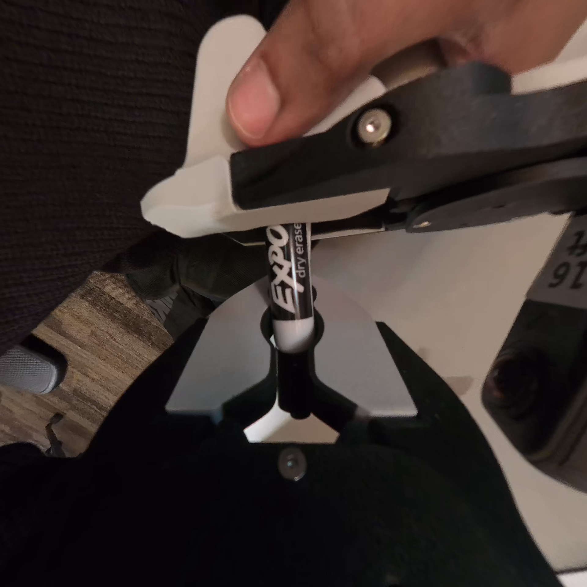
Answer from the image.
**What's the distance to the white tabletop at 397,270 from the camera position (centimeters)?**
18.0

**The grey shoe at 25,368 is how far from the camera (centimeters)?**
24.5

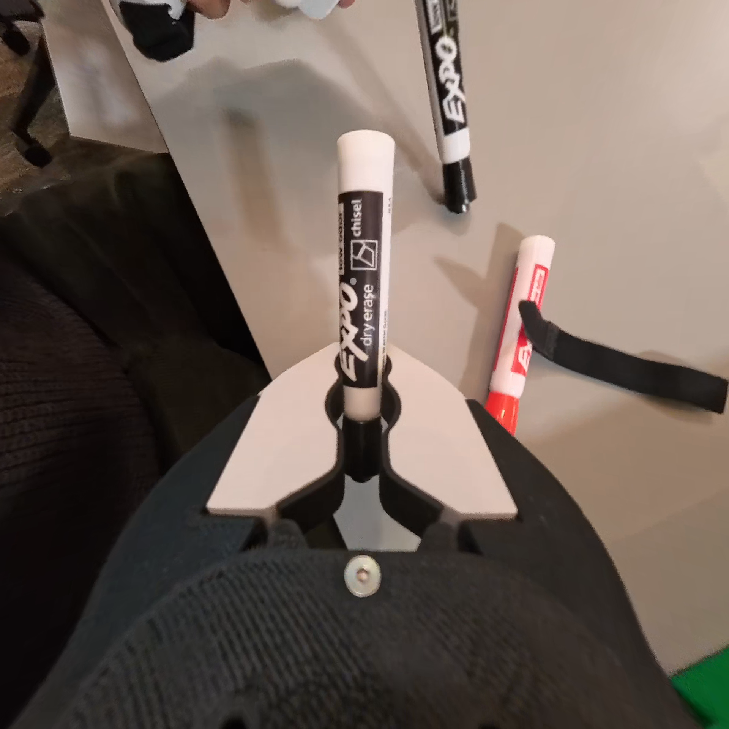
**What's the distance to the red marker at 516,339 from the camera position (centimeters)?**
16.8

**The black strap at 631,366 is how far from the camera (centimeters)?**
18.2

